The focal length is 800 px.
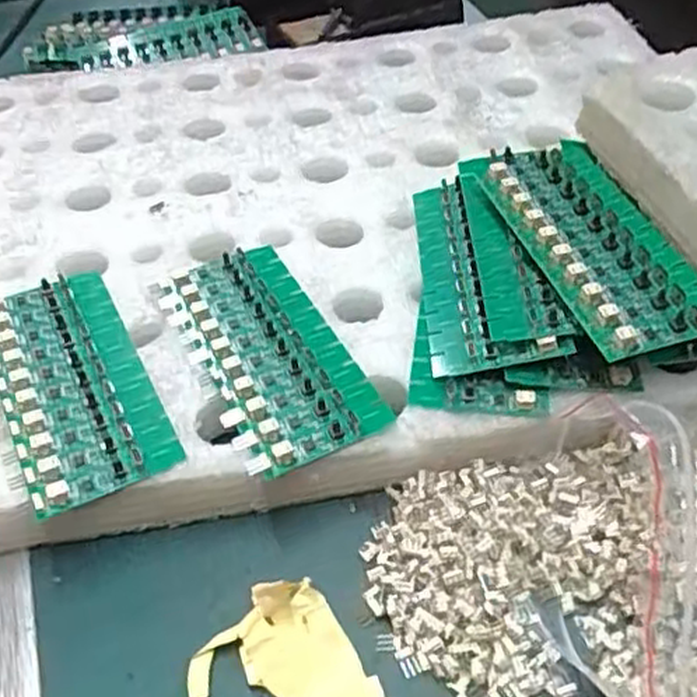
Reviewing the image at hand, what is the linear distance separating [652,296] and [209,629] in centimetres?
23.2

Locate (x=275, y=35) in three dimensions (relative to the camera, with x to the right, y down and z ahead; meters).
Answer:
(-0.061, -0.259, 0.664)

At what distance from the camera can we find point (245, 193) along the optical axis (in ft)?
1.55

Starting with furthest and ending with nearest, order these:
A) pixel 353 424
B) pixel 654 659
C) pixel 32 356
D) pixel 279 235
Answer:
pixel 279 235 → pixel 32 356 → pixel 353 424 → pixel 654 659

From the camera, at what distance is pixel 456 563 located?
326 millimetres

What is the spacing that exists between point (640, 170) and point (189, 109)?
0.30 meters

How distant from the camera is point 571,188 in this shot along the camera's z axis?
395mm

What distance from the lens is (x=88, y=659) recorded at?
0.32m

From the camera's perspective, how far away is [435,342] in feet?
1.23

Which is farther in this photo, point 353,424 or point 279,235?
point 279,235

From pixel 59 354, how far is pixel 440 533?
19.5 cm

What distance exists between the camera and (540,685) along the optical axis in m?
0.30

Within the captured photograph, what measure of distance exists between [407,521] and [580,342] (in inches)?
4.30

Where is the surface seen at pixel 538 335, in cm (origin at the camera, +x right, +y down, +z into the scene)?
(8.3, -0.6, 34.9)

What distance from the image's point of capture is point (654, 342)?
327mm

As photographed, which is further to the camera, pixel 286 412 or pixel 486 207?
pixel 486 207

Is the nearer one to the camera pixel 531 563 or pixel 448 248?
pixel 531 563

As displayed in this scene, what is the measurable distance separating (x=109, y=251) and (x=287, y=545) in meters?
0.20

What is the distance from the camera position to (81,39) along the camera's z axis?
64.1 cm

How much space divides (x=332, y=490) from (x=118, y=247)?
191 millimetres

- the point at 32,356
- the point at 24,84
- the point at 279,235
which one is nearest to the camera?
the point at 32,356

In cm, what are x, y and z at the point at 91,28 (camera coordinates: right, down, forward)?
(-21.0, -26.2, 66.2)

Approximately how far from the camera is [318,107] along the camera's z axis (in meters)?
0.54
